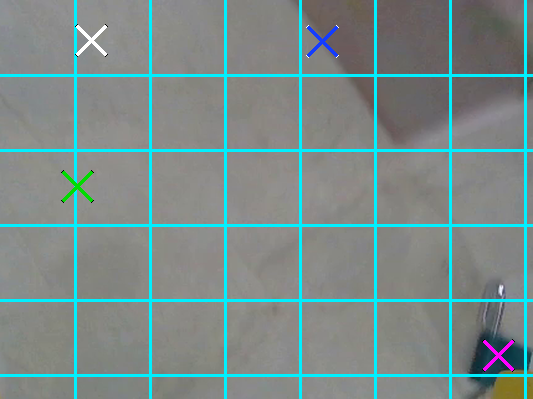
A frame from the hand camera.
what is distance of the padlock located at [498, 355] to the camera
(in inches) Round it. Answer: about 9 inches
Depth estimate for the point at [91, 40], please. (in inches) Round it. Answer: about 8 inches
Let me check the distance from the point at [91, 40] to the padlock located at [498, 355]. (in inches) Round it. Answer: about 9 inches
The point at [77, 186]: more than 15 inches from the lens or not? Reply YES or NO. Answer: NO
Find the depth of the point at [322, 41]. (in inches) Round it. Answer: about 9 inches
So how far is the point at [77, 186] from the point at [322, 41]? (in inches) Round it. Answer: about 5 inches
